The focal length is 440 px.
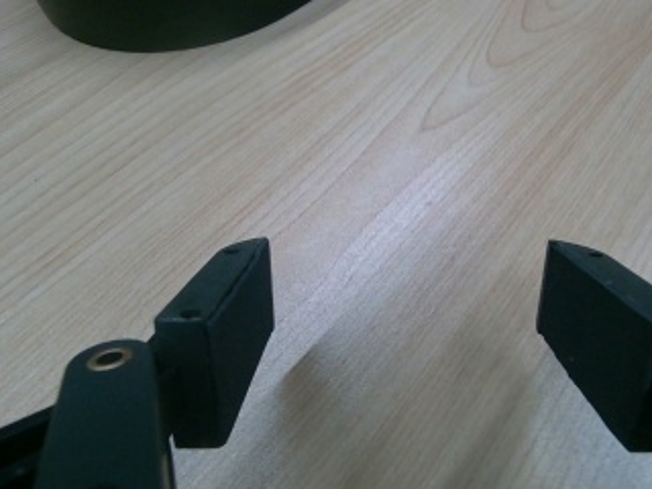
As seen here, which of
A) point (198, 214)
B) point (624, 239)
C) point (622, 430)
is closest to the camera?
point (622, 430)

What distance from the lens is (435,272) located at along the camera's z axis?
125 millimetres

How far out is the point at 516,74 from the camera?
0.168m

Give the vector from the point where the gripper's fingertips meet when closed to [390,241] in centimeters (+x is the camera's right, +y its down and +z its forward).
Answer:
(0.0, -0.8, 2.1)

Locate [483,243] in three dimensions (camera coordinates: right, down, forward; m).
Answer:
(0.047, 0.000, 0.128)

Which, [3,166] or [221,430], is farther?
[3,166]

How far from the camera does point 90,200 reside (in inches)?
6.12

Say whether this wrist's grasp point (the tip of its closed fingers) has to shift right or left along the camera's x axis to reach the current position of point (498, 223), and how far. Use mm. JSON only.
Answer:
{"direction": "right", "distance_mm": 33}

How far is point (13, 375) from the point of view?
0.124 m

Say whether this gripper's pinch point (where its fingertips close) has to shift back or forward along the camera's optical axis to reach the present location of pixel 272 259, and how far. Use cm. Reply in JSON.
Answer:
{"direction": "forward", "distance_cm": 2.2}

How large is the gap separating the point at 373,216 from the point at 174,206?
66 mm

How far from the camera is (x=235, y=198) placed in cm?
14.9

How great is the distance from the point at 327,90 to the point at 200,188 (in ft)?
0.206

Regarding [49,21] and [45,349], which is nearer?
[45,349]

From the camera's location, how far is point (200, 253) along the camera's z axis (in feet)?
0.455

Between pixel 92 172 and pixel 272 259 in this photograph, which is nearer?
pixel 272 259

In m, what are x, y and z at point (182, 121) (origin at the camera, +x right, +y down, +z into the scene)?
(-0.054, -0.047, 0.173)

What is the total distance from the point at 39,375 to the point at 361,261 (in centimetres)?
9.1

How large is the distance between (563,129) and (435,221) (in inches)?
2.44

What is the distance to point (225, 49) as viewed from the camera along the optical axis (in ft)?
0.643

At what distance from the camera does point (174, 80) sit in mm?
188

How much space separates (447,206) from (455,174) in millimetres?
14

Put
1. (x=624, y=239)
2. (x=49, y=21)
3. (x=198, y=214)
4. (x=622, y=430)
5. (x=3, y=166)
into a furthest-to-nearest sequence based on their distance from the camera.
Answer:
(x=49, y=21)
(x=3, y=166)
(x=198, y=214)
(x=624, y=239)
(x=622, y=430)

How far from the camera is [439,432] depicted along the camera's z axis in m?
0.102

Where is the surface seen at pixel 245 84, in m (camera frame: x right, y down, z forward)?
(-0.032, -0.064, 0.181)

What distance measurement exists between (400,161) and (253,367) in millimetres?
90

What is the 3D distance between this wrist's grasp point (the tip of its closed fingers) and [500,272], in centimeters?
3.2
